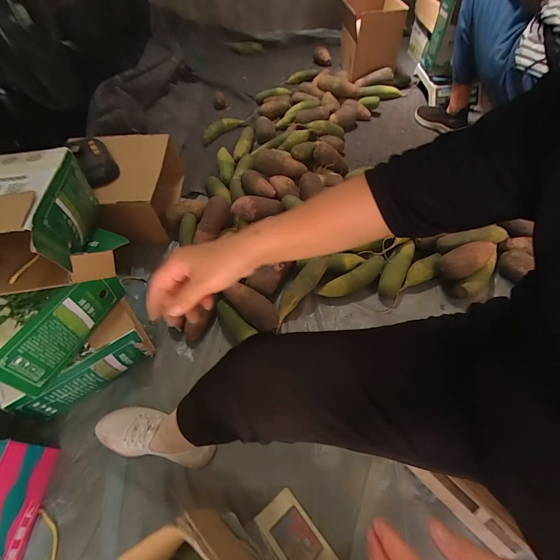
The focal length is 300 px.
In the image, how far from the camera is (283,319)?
2.617ft

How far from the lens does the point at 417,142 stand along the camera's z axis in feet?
4.133

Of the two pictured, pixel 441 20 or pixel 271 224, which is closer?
pixel 271 224

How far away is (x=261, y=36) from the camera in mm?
1896

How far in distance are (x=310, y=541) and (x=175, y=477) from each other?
0.914ft

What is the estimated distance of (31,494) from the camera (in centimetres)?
58.1

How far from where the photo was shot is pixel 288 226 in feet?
1.089

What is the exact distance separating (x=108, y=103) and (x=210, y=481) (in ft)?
4.599

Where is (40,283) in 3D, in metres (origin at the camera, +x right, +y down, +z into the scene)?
(-0.466, 0.006, 0.586)

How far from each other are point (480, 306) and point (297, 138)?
88.9 centimetres

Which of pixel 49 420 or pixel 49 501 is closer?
pixel 49 501

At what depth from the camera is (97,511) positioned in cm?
58.5

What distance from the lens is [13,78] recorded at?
626 millimetres

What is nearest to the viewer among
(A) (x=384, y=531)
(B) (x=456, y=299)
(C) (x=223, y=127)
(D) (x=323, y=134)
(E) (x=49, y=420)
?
(A) (x=384, y=531)

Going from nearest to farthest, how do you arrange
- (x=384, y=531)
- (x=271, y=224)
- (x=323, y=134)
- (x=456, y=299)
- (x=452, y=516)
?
(x=384, y=531) → (x=271, y=224) → (x=452, y=516) → (x=456, y=299) → (x=323, y=134)

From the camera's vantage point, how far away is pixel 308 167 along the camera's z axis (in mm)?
1037

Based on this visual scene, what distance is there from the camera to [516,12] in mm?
906

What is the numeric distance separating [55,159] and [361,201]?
0.611 metres

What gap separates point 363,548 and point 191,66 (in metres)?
2.103

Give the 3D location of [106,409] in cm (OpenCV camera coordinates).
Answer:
(-40.2, 30.1, 70.2)

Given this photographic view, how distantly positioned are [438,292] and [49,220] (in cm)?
89.2

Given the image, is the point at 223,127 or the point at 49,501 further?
the point at 223,127

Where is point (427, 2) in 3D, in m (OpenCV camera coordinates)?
(0.752, -1.410, 1.537)
